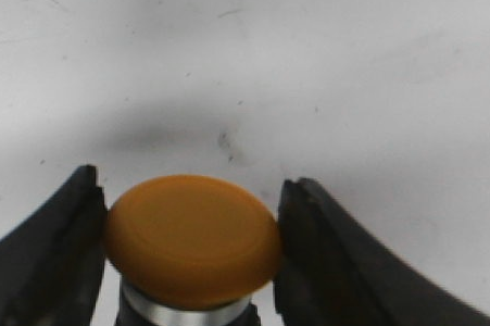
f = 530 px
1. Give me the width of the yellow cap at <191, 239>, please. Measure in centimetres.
It measures about 3.6 centimetres.
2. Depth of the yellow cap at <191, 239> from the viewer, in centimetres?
10.6 centimetres.
